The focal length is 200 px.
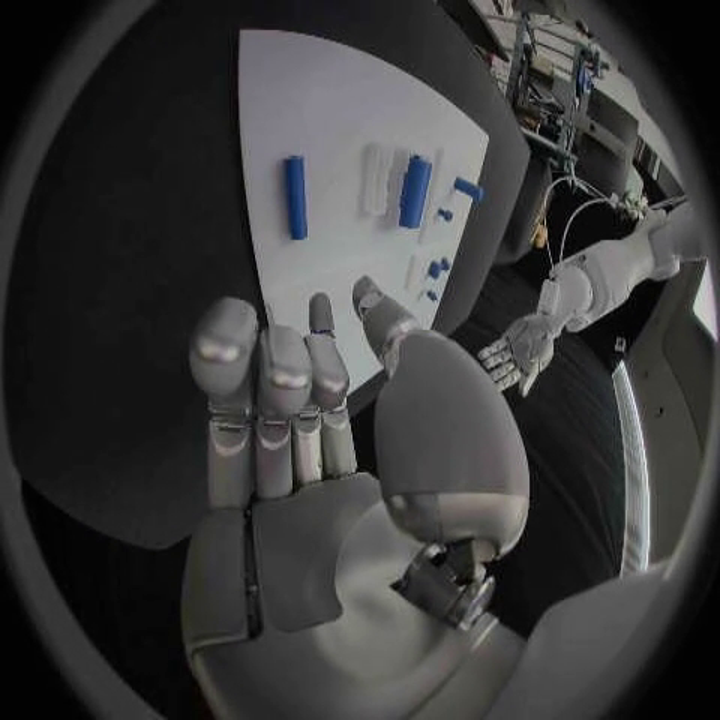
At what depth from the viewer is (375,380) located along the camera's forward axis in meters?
0.437

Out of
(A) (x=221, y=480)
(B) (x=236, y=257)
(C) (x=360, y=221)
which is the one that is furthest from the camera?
(C) (x=360, y=221)

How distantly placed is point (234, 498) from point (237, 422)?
29mm

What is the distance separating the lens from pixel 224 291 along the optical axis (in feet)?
0.466

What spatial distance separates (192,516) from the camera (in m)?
0.249

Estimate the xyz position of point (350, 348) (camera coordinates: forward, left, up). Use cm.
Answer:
(30.1, 0.6, 1.2)

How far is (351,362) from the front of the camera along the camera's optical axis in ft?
1.061

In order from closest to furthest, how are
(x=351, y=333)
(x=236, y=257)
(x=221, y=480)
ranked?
(x=221, y=480), (x=236, y=257), (x=351, y=333)

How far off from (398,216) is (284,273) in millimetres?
144

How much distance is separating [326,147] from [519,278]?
10.080 feet

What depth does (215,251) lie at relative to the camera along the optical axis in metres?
0.121

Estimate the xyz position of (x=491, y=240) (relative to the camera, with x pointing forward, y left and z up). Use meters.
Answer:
(0.489, -0.417, 0.288)

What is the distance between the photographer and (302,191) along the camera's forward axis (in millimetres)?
121

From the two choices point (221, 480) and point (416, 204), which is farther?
point (416, 204)

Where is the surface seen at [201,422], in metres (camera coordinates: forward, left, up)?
(0.186, 0.174, -0.058)

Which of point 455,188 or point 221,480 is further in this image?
point 455,188

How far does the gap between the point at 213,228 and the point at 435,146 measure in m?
0.250

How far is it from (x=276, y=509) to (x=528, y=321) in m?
0.456

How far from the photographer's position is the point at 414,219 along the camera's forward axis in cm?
19.1

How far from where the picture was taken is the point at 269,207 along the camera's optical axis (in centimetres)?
12.8

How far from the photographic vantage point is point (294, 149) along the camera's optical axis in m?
0.113

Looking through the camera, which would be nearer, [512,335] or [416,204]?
[416,204]

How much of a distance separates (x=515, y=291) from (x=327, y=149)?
2.581 m
